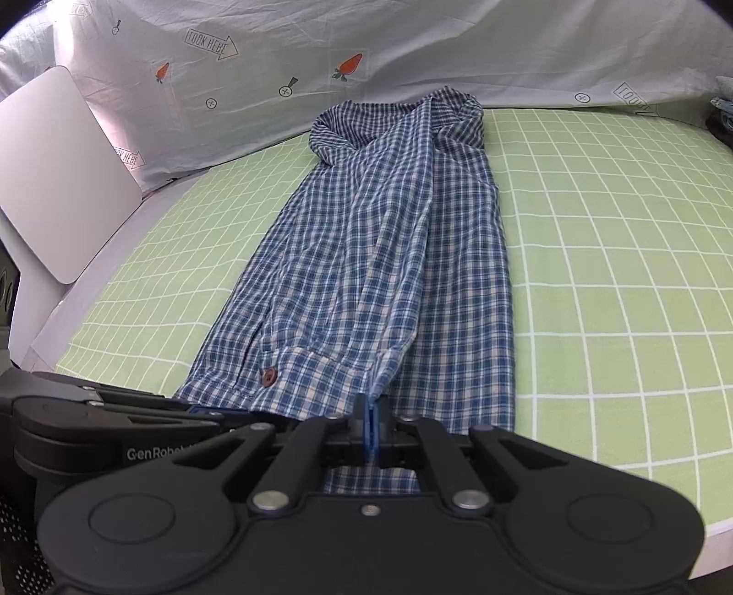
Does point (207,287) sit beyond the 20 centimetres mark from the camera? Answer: Yes.
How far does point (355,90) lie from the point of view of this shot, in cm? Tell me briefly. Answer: Maybe 55.5 centimetres.
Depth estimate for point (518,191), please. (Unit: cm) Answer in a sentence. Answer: The depth is 31.6 centimetres.
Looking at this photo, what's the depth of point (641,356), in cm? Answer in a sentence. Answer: Its depth is about 17.3 centimetres.
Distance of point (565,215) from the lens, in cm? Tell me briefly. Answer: 27.4 centimetres from the camera.
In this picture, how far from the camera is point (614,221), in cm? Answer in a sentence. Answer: Point (614,221) sits about 25.4 centimetres away.
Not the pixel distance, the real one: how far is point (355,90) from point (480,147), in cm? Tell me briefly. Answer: Somewhere around 33.0 centimetres.
